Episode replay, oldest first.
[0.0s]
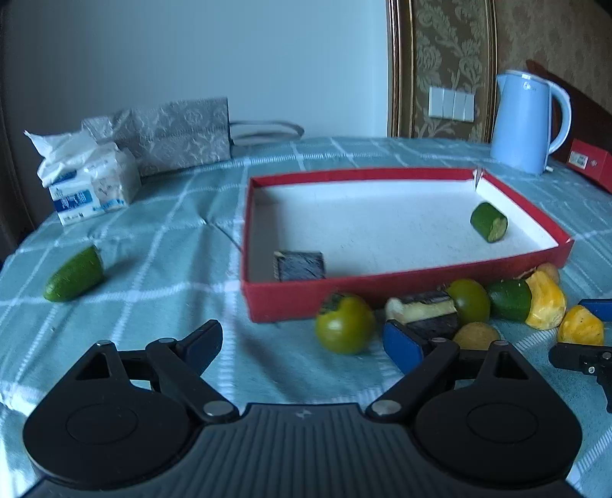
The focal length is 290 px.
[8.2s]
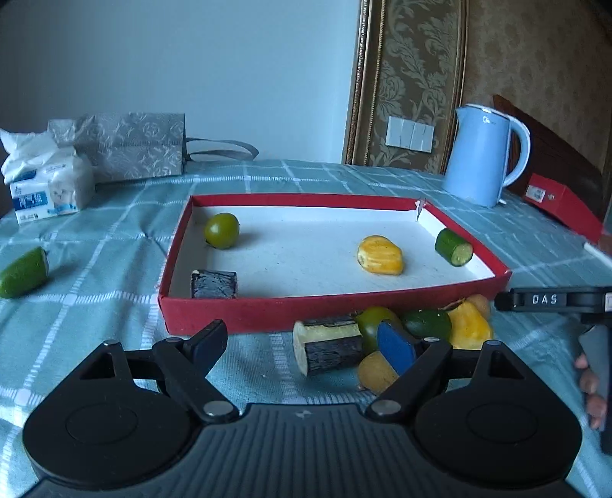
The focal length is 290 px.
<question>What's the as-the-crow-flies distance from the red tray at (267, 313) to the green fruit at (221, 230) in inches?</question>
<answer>about 4.6 inches</answer>
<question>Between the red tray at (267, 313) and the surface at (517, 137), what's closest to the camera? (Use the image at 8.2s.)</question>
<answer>the red tray at (267, 313)</answer>
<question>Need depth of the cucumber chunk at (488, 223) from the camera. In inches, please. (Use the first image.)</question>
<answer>about 9.4 inches</answer>
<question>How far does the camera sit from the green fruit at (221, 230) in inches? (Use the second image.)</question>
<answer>about 10.4 inches</answer>
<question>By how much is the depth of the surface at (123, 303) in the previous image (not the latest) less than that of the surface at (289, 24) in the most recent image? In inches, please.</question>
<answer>15.5 inches</answer>
